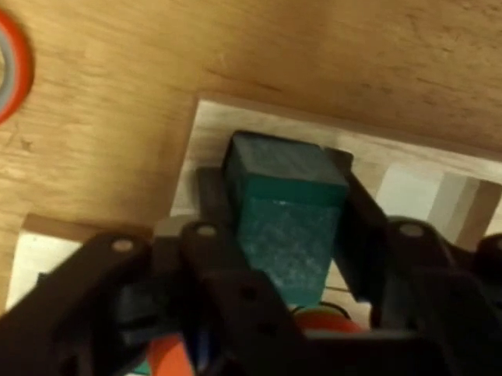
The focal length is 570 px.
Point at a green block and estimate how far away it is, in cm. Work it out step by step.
Pixel: (290, 229)
Opposite edges: (232, 210), (336, 233)
Size in the image = sqrt((336 - 232)**2 + (233 - 210)**2) = 107 px
Physical size ~ 2.8 cm
Depth = focal length * physical size / size in the image = 570 * 2.8 / 107 = 14.9 cm
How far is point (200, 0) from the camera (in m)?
0.163
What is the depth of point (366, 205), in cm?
14.6
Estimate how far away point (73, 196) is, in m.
0.182
